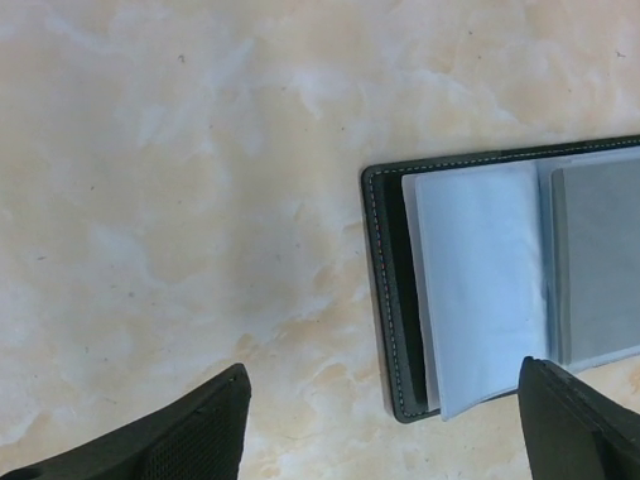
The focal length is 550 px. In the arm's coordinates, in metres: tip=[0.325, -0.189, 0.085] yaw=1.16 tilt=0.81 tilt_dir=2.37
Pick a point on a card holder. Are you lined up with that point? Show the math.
Card holder: at (567, 164)
Going straight down, the gripper lands at: (330, 331)
Gap right in the image ≈ 0.096 m
Gap up in the image ≈ 0.067 m
Image right, in the arm's axes = (cos(yaw), sin(yaw)) = (cos(1.16), sin(1.16)) = (0.399, 0.917)
Image up, in the arm's axes = (-sin(yaw), cos(yaw)) = (-0.917, 0.399)
Move = gap right × image right + gap up × image up = 0.096 × (0.399, 0.917) + 0.067 × (-0.917, 0.399) = (-0.023, 0.115) m
Target = tip + move = (0.325, -0.189) + (-0.023, 0.115) = (0.302, -0.074) m
Distance to move = √((-0.023)² + 0.115²) = 0.117 m
Lined up (within 0.02 m)? 0.117 ≥ 0.02, so no
